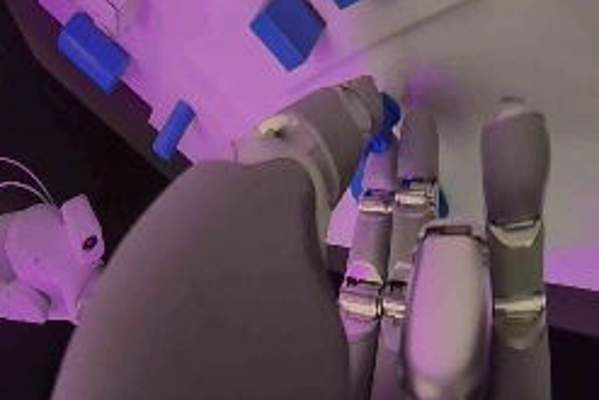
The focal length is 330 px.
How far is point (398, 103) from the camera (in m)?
0.14
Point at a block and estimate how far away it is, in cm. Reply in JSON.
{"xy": [287, 25], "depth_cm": 10.4}
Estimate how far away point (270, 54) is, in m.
0.14
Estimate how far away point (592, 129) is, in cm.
8.6
